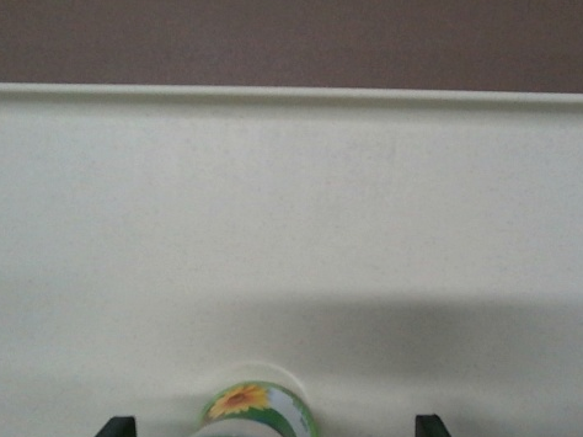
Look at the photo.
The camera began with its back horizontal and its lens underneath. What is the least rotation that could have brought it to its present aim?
around 5°
